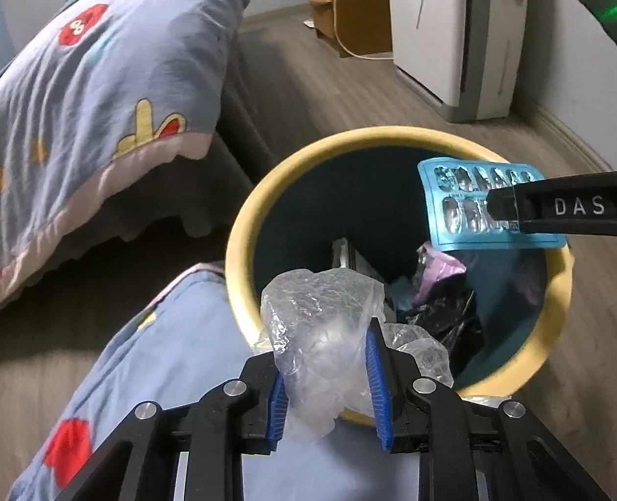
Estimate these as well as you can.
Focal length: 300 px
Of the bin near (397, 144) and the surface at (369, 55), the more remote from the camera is the surface at (369, 55).
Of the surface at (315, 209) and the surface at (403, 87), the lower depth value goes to the surface at (315, 209).
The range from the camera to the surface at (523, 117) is 682 mm.
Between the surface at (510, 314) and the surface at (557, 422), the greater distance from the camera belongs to the surface at (557, 422).
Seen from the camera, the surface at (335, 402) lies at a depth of 120 mm.
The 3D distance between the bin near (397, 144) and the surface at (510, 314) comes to 198 mm.
